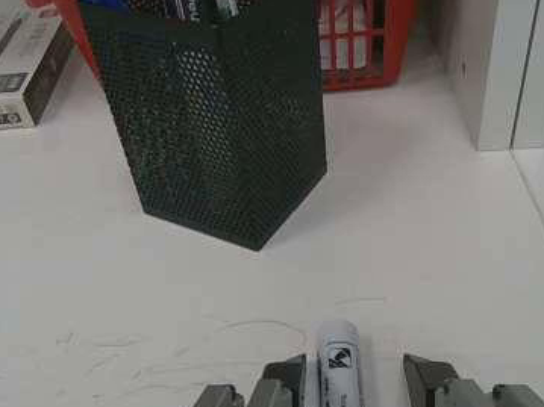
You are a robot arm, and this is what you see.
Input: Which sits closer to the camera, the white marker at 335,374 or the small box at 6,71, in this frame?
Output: white marker
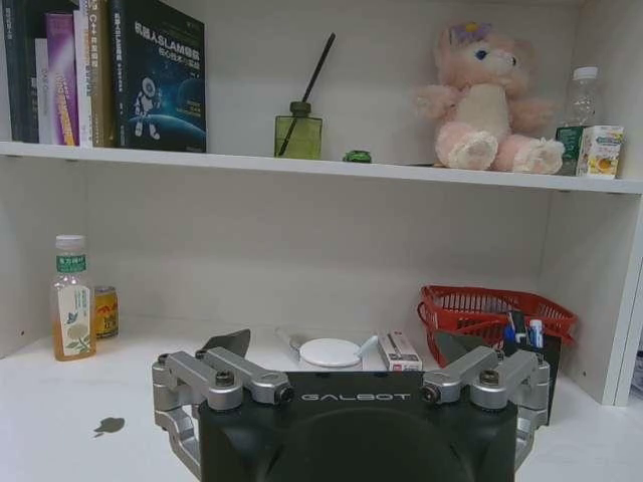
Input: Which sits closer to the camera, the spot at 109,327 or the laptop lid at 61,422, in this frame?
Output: laptop lid at 61,422
